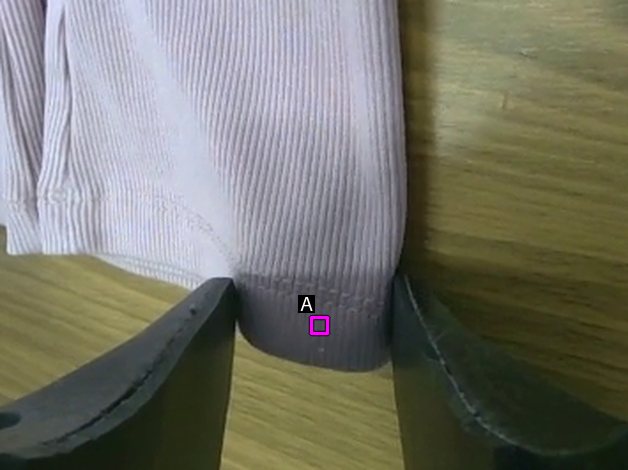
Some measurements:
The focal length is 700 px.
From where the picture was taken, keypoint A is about 14.8 centimetres away.
